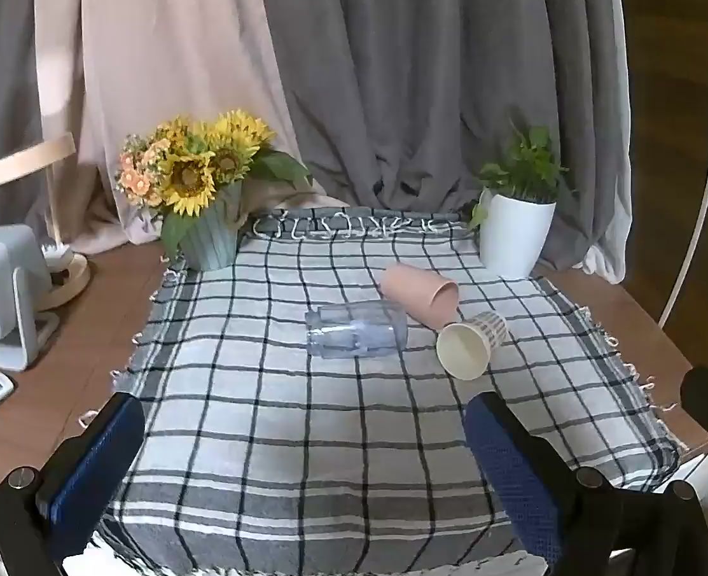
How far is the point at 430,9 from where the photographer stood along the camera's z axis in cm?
55.2

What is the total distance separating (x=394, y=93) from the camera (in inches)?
26.23

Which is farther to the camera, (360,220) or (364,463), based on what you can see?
(360,220)

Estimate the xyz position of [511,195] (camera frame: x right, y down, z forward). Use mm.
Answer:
(270, -154, 615)

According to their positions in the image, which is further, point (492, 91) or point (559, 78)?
point (492, 91)

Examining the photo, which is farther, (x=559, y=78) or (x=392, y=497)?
(x=559, y=78)

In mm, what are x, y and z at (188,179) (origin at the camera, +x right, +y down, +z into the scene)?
(-237, -158, 515)

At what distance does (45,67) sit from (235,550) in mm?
869

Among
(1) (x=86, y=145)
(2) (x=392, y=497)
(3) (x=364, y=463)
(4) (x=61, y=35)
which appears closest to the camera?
(2) (x=392, y=497)

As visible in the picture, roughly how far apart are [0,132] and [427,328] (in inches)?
37.14

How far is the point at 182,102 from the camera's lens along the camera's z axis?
2.053 ft

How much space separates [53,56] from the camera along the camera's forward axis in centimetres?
49.1

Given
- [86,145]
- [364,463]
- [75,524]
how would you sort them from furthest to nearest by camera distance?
[86,145] → [364,463] → [75,524]

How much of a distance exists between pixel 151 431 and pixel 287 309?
277 mm

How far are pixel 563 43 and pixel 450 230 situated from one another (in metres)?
0.46

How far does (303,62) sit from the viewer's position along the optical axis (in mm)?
631

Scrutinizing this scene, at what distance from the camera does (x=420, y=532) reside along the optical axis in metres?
0.31

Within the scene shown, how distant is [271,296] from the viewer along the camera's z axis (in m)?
0.61

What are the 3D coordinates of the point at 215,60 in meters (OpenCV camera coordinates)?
(-0.241, -0.418, 0.595)

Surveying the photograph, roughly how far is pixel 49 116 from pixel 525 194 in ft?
3.04

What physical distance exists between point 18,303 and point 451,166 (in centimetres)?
78.7

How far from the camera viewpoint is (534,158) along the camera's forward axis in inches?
22.74

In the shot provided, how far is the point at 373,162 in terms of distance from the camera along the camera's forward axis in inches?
29.30
